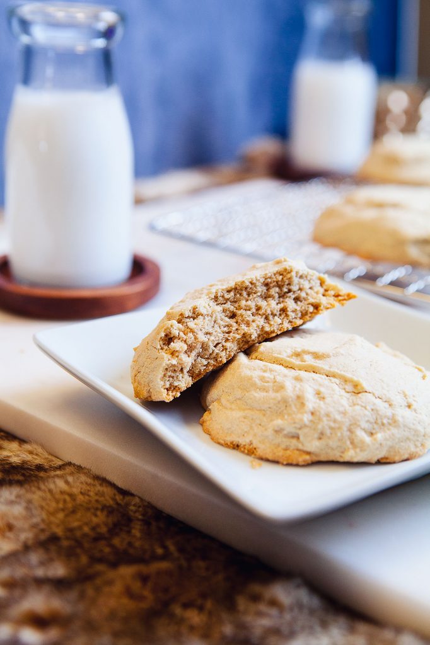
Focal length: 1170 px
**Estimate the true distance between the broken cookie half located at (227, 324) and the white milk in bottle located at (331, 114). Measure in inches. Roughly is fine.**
21 in

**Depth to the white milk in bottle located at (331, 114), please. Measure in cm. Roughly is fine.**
91 cm

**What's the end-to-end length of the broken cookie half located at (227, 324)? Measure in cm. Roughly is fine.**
8 cm

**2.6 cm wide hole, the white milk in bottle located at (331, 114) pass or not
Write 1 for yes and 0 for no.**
0

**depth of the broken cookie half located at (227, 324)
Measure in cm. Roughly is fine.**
42 cm

